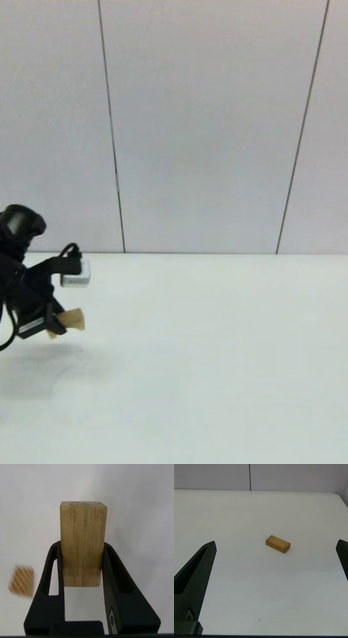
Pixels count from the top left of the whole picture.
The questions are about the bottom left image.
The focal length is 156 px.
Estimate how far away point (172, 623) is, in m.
0.21
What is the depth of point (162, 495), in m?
0.16
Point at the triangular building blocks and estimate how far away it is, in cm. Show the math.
Position in the image: (21, 580)
Endpoints: (10, 577), (34, 583)
Size in the image = sqrt((34 - 10)**2 + (583 - 577)**2) = 25 px
True size ~ 3.6 cm
Distance from the camera = focal length * true size / size in the image = 156 * 3.6 / 25 = 22.5 cm
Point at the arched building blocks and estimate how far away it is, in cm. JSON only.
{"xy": [83, 544], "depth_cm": 10.6}
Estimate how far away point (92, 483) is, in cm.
17.2
